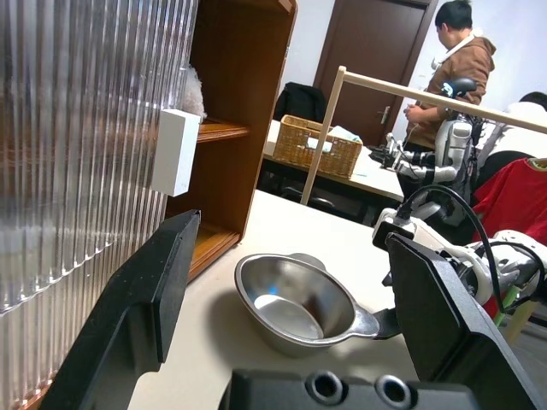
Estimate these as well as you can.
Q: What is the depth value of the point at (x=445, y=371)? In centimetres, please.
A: 8 centimetres
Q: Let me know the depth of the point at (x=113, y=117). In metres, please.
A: 0.19 metres
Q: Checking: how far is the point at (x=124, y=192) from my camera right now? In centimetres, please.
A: 22 centimetres
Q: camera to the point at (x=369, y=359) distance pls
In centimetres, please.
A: 35 centimetres
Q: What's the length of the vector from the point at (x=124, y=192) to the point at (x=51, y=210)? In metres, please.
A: 0.05 metres
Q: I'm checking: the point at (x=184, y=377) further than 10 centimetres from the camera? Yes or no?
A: yes
